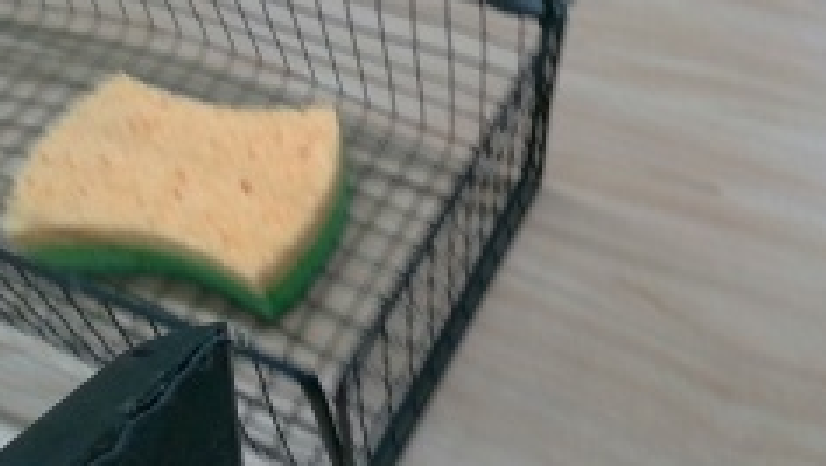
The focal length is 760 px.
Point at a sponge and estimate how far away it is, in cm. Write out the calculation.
Pixel: (173, 187)
Edge pixels: (32, 149), (341, 224)
Size in pixels = √((341 − 32)² + (224 − 149)²) = 318 px
True size ≈ 10.4 cm
Distance = focal length × true size / size in pixels = 760 × 10.4 / 318 = 24.9 cm
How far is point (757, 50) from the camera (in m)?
0.348
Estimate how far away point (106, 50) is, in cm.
32.4
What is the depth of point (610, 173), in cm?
29.8
